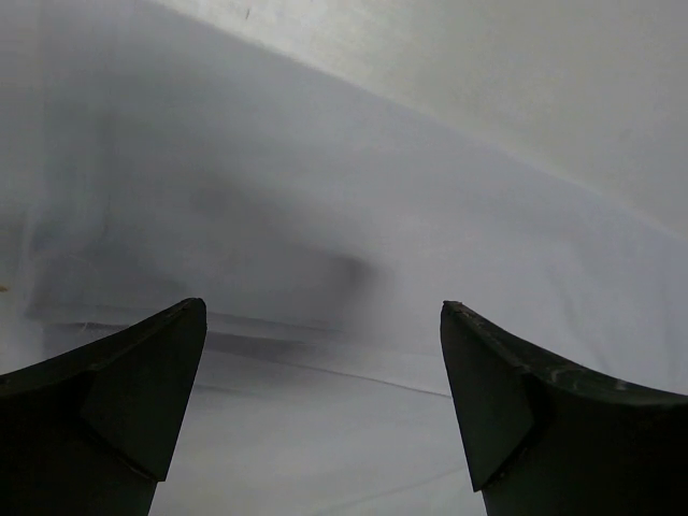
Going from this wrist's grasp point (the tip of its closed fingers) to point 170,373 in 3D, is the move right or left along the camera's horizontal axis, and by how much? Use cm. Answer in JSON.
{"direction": "left", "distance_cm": 4.2}

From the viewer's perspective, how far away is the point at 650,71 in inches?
7.49

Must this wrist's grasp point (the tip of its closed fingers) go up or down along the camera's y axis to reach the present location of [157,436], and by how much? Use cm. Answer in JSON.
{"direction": "down", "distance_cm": 3.0}

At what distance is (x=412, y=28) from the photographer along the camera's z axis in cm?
15.0

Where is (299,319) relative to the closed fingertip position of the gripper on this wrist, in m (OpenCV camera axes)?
(-0.011, 0.009, 0.041)

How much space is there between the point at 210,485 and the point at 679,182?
0.30 meters

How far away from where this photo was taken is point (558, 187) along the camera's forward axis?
20.3 cm

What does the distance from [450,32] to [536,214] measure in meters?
0.10

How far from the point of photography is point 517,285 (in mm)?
224

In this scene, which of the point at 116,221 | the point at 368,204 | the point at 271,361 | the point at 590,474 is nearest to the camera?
the point at 590,474

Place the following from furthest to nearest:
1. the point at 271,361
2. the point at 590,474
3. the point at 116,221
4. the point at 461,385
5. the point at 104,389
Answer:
the point at 271,361
the point at 116,221
the point at 461,385
the point at 104,389
the point at 590,474

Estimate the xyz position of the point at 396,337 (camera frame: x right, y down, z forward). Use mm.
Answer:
(30, 38, 213)

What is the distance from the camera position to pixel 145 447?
105 millimetres

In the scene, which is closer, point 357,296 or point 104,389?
point 104,389

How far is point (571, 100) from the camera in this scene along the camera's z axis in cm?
18.4

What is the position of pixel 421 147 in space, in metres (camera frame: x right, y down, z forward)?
(0.035, -0.047, 0.172)

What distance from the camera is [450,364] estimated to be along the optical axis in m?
0.14

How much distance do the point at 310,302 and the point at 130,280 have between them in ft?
0.24

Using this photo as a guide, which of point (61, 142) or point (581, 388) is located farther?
point (61, 142)

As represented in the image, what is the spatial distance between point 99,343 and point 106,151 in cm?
6.9

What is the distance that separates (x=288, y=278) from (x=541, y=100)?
132mm

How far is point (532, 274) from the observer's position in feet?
0.74

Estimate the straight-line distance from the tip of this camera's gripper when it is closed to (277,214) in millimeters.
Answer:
42

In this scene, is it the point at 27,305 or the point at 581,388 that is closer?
the point at 581,388

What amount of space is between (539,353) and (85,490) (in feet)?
0.33

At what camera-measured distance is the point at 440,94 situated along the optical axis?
16.4 cm

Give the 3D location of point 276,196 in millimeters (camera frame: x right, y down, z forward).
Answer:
(-23, -25, 162)
